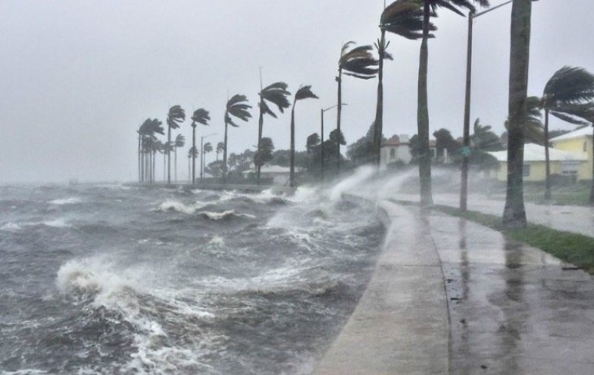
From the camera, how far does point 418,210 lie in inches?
962

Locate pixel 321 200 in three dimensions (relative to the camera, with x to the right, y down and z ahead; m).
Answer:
(1.35, 0.73, 39.09)

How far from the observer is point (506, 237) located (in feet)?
44.3

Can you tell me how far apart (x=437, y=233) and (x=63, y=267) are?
25.5 ft

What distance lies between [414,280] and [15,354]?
14.8 feet

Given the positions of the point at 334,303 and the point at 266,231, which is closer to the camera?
the point at 334,303

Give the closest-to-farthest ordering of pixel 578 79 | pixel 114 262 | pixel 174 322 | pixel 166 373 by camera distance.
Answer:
pixel 166 373
pixel 174 322
pixel 114 262
pixel 578 79

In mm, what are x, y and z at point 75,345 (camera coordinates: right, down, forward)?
(-2113, 1504, 6621)

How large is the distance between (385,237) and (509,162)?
3.19 metres

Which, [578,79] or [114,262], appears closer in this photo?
[114,262]

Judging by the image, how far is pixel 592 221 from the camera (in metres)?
16.8

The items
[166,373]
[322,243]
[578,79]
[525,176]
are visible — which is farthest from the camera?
[525,176]

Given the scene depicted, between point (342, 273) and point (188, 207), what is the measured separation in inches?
715

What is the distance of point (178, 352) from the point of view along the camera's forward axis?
246 inches

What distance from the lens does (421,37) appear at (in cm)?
2944

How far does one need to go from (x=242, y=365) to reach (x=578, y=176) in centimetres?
3665

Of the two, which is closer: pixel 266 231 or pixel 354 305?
pixel 354 305

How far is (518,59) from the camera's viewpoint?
14.9 meters

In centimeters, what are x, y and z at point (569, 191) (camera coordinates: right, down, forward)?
(1380, 21, 3522)

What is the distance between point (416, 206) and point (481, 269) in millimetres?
18329

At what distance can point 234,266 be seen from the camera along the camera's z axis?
39.9 feet

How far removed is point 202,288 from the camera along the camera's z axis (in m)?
9.60

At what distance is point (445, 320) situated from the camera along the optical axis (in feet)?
19.8
